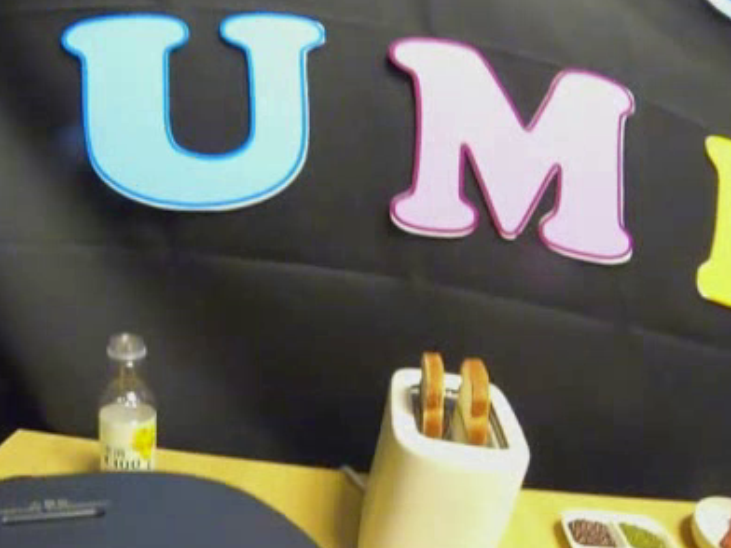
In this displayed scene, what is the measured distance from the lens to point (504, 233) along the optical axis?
78.1 cm

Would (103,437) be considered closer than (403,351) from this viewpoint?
Yes

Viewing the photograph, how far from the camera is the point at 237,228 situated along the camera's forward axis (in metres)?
0.729

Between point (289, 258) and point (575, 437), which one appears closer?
point (289, 258)

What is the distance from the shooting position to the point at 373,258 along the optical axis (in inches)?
29.78

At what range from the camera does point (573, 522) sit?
0.644 m

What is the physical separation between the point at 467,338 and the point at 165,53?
557mm

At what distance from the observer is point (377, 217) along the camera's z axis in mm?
755

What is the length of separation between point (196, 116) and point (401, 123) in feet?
0.837

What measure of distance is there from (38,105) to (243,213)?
1.038 ft

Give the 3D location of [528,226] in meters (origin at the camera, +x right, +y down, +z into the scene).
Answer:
(0.224, -0.081, 0.787)

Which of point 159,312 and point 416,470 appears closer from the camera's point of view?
point 416,470

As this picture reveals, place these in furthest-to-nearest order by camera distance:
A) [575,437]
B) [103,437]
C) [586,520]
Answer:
[575,437] > [586,520] > [103,437]

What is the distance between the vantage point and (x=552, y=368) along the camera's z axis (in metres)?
0.805

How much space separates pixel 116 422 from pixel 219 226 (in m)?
0.305

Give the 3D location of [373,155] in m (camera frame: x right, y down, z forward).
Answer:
(0.021, -0.168, 0.751)

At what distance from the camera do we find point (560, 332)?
80.3 centimetres

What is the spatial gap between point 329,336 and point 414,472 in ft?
1.010

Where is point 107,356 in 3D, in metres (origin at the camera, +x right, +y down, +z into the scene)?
(-0.331, 0.118, 0.707)

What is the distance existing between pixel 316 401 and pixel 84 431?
0.317m

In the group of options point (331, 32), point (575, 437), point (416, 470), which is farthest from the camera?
point (575, 437)

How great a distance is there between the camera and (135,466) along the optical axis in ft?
1.841

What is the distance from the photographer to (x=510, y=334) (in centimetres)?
79.2
